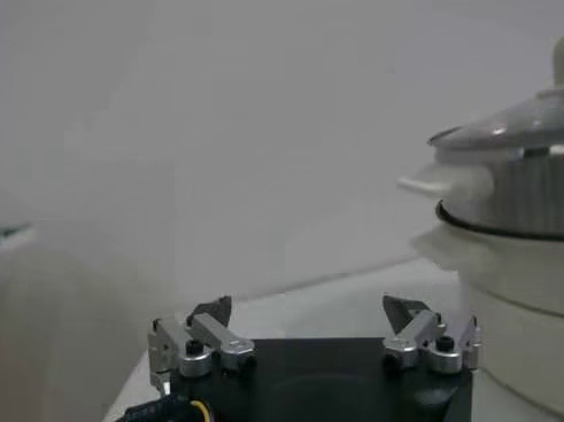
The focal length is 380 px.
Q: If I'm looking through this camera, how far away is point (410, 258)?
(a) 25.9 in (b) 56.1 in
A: a
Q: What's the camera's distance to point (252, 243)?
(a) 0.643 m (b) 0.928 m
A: a
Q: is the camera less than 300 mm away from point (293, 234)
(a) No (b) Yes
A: a
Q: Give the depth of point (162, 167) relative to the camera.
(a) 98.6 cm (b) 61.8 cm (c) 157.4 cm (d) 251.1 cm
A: b
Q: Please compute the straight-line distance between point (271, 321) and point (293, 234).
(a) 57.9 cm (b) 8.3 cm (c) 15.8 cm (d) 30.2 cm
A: c
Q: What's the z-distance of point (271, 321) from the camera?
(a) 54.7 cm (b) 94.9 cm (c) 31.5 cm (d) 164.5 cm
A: a
